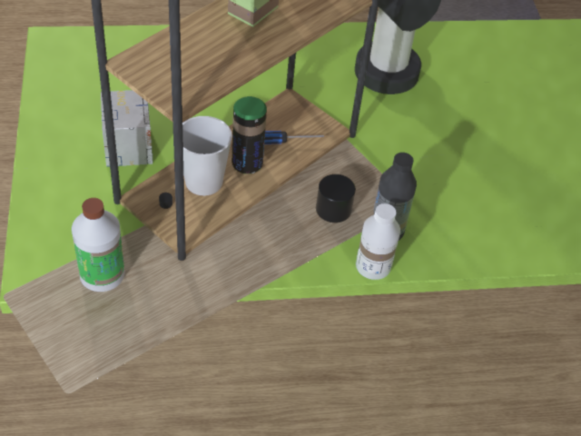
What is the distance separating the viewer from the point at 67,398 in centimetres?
233.1

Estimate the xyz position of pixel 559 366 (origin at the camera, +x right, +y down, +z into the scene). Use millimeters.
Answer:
(716, 395, 2492)

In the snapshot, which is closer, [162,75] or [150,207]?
[162,75]

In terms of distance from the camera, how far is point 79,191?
5.020 ft

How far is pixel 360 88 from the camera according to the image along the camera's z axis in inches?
61.56

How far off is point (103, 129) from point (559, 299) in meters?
1.593

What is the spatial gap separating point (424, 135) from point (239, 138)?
0.361 meters

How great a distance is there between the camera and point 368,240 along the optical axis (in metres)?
1.397

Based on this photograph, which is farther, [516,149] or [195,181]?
[516,149]

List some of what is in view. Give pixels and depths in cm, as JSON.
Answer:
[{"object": "cylinder", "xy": [335, 198], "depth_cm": 148.6}, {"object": "can", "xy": [249, 134], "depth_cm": 149.2}]

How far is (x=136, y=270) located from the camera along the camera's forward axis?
4.711 feet

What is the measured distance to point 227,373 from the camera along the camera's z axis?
7.898ft

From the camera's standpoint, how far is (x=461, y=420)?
2369 mm

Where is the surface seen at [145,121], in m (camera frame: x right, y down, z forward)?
(-0.235, -0.157, 1.521)

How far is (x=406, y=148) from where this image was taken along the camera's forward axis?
5.401 feet

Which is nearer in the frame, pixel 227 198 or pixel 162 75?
pixel 162 75

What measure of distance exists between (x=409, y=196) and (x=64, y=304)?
542 mm

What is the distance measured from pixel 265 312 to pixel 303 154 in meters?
1.004
